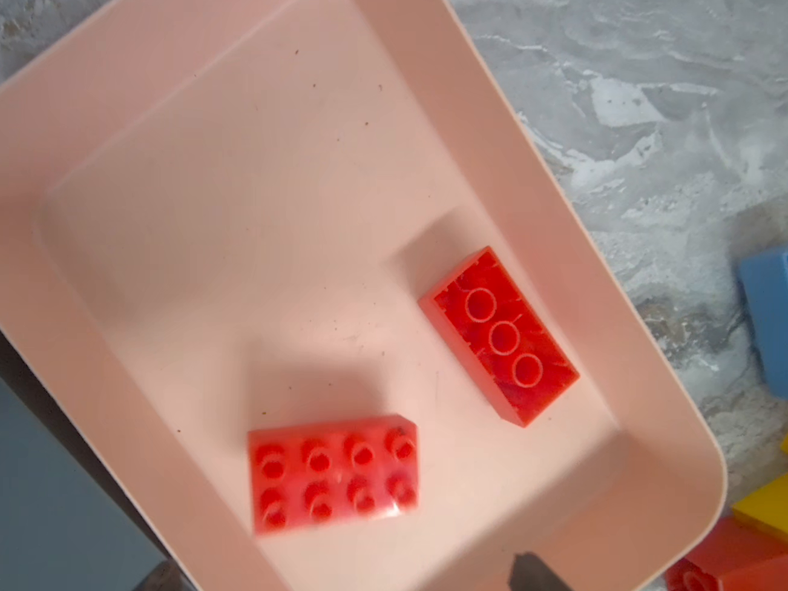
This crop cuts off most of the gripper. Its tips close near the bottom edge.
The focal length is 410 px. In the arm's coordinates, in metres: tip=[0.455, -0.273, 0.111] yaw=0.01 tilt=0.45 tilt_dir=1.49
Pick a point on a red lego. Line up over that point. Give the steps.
Red lego: at (334, 473)
Going straight down, the gripper lands at: (335, 487)
Gap right in the image ≈ 0.000 m
Gap up in the image ≈ 0.004 m
Image right, in the arm's axes = (cos(yaw), sin(yaw)) = (cos(0.01), sin(0.01)) = (1.000, 0.010)
Image up, in the arm's axes = (-sin(yaw), cos(yaw)) = (-0.010, 1.000)
Move = gap right × image right + gap up × image up = 0.000 × (1.000, 0.010) + 0.004 × (-0.010, 1.000) = (0.000, 0.004) m
New position = tip + move = (0.455, -0.273) + (0.000, 0.004) = (0.455, -0.269) m
Length of the move = √(0.000² + 0.004²) = 0.004 m
Lined up already (within 0.02 m)? 0.004 < 0.02, so yes
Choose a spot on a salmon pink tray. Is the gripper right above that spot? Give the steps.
Salmon pink tray: at (28, 131)
Going straight down, the gripper lands at: (335, 487)
Gap right in the image ≈ -0.111 m
Gap up in the image ≈ 0.123 m
Image right, in the arm's axes = (cos(yaw), sin(yaw)) = (cos(0.01), sin(0.01)) = (1.000, 0.010)
Image up, in the arm's axes = (-sin(yaw), cos(yaw)) = (-0.010, 1.000)
Move = gap right × image right + gap up × image up = -0.111 × (1.000, 0.010) + 0.123 × (-0.010, 1.000) = (-0.112, 0.122) m
New position = tip + move = (0.455, -0.273) + (-0.112, 0.122) = (0.343, -0.151) m
Length of the move = √((-0.112)² + 0.122²) = 0.166 m
Lined up (within 0.02 m)? 0.166 ≥ 0.02, so no
